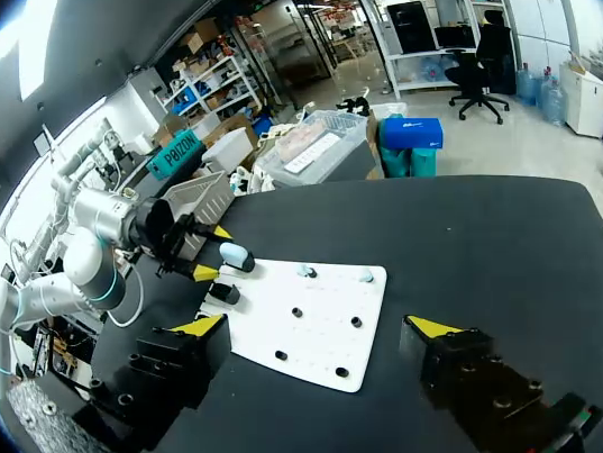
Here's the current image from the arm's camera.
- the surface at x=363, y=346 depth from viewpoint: 23cm.
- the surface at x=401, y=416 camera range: 16cm.
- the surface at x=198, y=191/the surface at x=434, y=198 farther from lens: The surface at x=198, y=191.
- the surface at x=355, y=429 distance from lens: 17cm.
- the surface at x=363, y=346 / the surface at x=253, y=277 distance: 21cm.
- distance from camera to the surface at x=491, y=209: 26cm.
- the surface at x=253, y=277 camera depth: 37cm.
